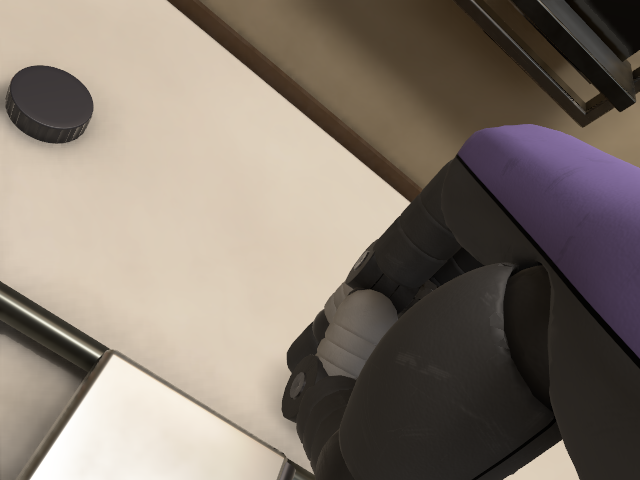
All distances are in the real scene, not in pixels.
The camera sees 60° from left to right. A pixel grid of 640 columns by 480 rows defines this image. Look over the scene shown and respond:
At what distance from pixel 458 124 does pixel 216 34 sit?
0.802 m

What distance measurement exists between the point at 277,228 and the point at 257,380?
13.1cm

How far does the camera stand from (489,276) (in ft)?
0.279

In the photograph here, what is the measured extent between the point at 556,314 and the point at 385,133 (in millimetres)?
1796

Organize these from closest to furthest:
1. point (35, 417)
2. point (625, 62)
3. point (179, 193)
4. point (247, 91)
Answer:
point (35, 417)
point (179, 193)
point (247, 91)
point (625, 62)

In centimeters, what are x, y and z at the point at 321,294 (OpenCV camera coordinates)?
(0.1, 4.5, 45.9)

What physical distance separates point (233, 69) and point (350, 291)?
41.5 centimetres

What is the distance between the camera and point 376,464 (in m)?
0.092

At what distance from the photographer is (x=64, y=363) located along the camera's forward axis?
32.3 centimetres

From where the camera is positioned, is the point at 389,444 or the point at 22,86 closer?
the point at 389,444

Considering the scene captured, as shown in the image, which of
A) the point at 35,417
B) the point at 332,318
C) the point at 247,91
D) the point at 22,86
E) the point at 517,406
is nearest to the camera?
the point at 517,406

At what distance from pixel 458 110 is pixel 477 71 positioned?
138mm

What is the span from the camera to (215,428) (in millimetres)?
299

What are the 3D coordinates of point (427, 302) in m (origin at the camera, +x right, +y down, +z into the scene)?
(0.017, 0.010, 0.090)

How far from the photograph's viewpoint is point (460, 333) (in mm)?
82

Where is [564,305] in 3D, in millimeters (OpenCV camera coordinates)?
(31, 8, 71)

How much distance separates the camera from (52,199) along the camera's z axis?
36.2cm

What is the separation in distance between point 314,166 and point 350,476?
0.440m

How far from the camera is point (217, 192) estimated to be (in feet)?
1.455

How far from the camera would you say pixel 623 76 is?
1.205 meters

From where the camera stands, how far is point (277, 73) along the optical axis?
176.4 cm

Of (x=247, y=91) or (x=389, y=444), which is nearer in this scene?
(x=389, y=444)

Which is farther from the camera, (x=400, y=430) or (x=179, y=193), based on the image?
(x=179, y=193)
